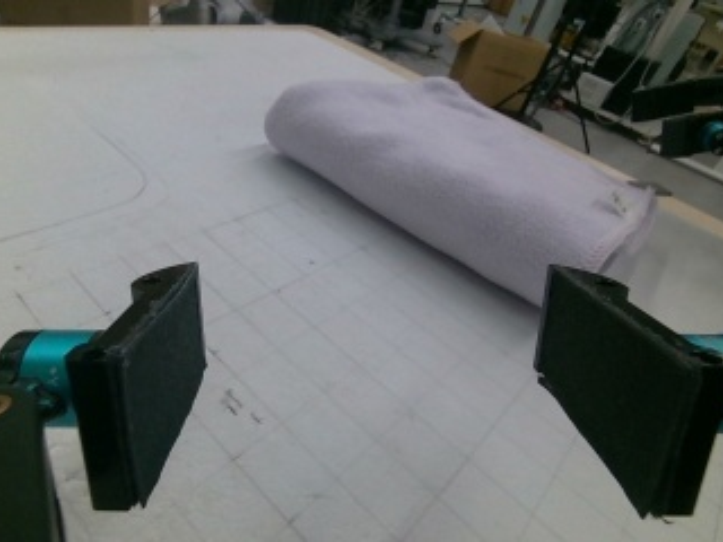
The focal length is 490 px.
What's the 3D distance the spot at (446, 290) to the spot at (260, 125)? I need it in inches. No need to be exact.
7 inches
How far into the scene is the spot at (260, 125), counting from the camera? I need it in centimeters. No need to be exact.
32 centimeters
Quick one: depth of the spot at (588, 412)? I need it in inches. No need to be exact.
3 inches
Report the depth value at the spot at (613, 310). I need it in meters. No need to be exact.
0.08 meters
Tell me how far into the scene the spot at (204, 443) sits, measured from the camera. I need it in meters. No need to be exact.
0.14 meters
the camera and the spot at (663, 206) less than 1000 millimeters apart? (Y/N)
Y
